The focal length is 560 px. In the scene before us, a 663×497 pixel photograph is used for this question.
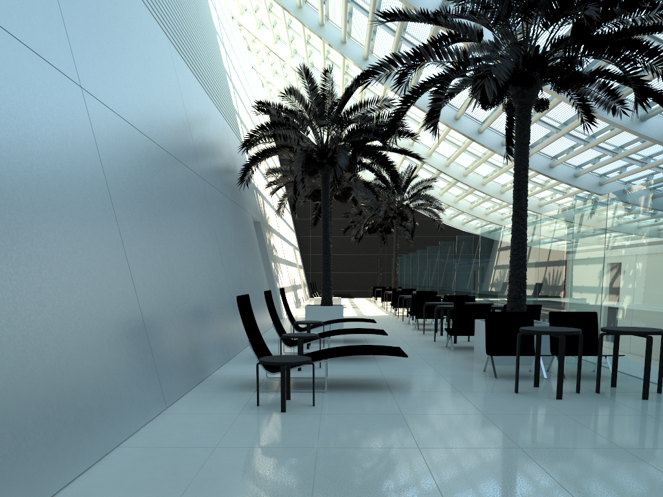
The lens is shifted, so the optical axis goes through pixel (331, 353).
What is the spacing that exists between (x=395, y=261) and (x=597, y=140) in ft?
40.8

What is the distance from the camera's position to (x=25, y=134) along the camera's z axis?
4.20 m

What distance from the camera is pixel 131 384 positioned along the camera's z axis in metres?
5.14

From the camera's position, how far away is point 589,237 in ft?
28.6

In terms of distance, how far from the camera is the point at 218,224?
1110 centimetres

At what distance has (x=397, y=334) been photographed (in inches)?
539

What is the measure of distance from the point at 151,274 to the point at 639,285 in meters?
6.41

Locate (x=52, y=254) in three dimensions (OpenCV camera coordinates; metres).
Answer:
(-2.08, -0.74, 4.20)

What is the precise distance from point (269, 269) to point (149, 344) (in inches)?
522

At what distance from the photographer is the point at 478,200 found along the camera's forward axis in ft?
101

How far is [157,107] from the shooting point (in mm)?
8337

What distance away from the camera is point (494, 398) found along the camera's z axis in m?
6.45

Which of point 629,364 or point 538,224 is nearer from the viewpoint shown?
point 629,364

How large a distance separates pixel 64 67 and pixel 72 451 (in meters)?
3.63

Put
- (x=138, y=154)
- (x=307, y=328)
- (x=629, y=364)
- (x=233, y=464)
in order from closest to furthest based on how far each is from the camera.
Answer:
(x=233, y=464)
(x=138, y=154)
(x=629, y=364)
(x=307, y=328)

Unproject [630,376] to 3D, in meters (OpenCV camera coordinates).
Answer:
(4.16, 0.33, 7.86)

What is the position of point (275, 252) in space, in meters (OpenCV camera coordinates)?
(-2.14, -3.87, 21.52)

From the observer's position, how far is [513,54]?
7452mm

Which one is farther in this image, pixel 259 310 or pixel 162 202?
pixel 259 310

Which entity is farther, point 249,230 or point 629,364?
point 249,230

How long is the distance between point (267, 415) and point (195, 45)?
11.2 metres

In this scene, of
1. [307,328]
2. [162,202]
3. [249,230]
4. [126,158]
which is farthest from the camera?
[249,230]

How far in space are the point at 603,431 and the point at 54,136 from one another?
5.36 m
